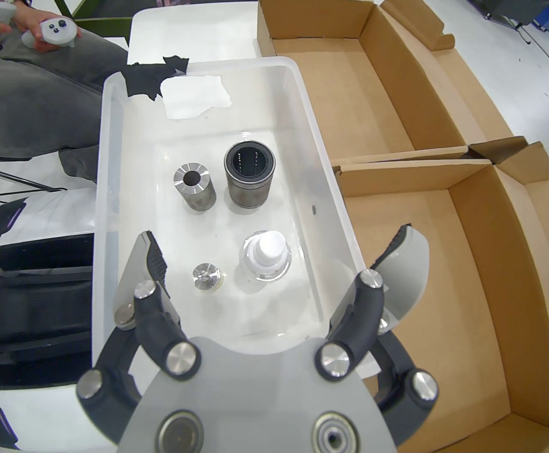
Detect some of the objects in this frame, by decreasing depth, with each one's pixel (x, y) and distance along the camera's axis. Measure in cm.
1. brown cardboard box: [387, 78], 33.5 cm
2. white plastic bin: [141, 149], 27.4 cm
3. hollow metal cylinder: [249, 166], 23.8 cm
4. hollow metal cylinder: [193, 182], 22.5 cm
5. small metal knob: [206, 276], 19.0 cm
6. small metal knob: [372, 278], 8.4 cm
7. small metal knob: [426, 387], 6.2 cm
8. small metal knob: [90, 382], 6.1 cm
9. small metal knob: [180, 359], 5.6 cm
10. small metal knob: [334, 360], 5.6 cm

